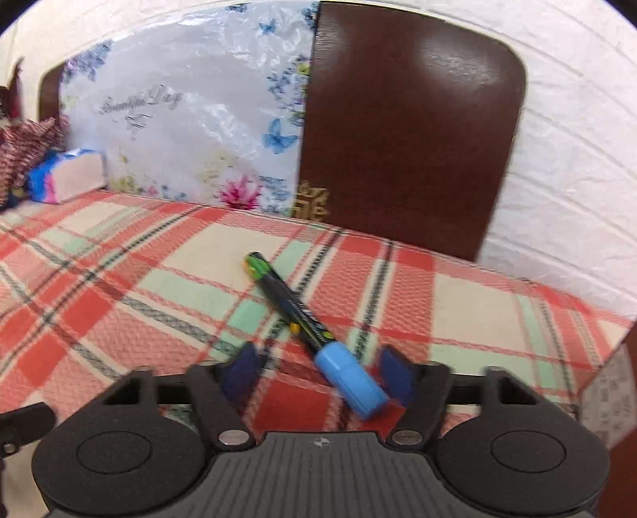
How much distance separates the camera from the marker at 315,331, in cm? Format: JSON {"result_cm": 15.7}
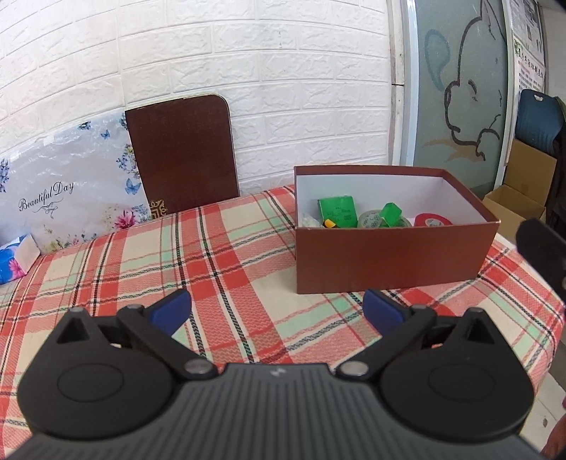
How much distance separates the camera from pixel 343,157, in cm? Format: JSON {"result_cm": 70.1}
